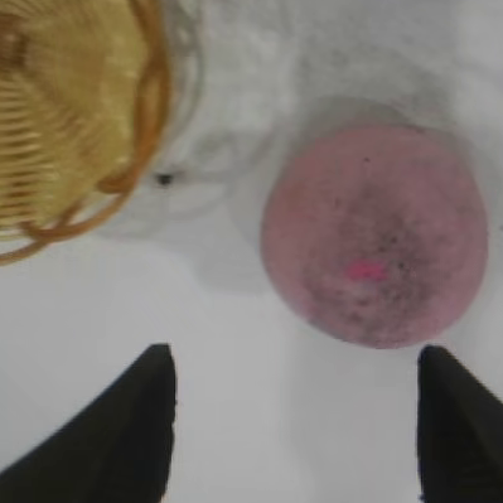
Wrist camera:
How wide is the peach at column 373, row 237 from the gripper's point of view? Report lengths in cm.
6.1 centimetres

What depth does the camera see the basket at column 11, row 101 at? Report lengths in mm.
191 millimetres

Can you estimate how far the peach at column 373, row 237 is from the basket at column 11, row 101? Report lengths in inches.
4.5 inches

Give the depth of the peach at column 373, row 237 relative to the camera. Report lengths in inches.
6.2 inches

